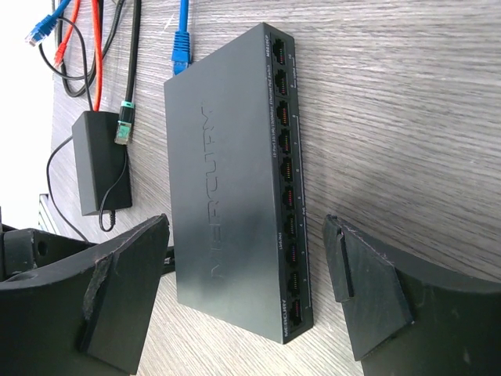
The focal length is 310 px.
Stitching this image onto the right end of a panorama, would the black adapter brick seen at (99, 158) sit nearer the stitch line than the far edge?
Yes
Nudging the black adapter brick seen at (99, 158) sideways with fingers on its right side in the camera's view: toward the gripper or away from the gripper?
Away from the gripper
